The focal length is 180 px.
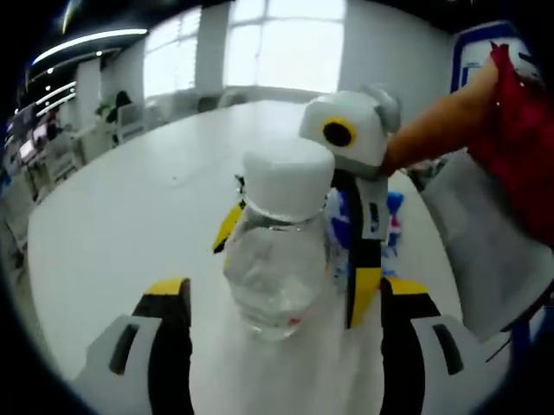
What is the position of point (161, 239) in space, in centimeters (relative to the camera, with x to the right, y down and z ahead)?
(-18.5, 5.6, 22.7)

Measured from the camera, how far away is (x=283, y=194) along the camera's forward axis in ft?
0.190

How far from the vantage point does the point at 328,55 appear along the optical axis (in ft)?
5.928

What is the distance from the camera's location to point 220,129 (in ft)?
2.375

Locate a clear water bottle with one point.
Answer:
(279, 251)

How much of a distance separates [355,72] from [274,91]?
117.2cm

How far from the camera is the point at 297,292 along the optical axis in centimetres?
8.0

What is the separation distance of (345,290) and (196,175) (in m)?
0.374

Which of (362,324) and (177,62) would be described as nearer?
(362,324)

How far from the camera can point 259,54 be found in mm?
2025

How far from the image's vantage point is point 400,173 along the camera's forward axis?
533mm

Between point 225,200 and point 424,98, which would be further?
point 424,98

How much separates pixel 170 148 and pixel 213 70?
272.7 centimetres

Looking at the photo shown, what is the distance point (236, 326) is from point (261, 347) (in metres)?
0.034

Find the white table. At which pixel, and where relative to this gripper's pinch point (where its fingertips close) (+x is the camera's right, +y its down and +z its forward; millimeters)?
(130, 225), offset (-266, -11, 110)

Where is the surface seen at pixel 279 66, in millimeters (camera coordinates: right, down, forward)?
(-76, -1939, 2083)

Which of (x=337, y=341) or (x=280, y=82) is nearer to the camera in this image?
(x=337, y=341)

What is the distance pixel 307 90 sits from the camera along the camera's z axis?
7.157 feet

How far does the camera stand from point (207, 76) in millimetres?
2327
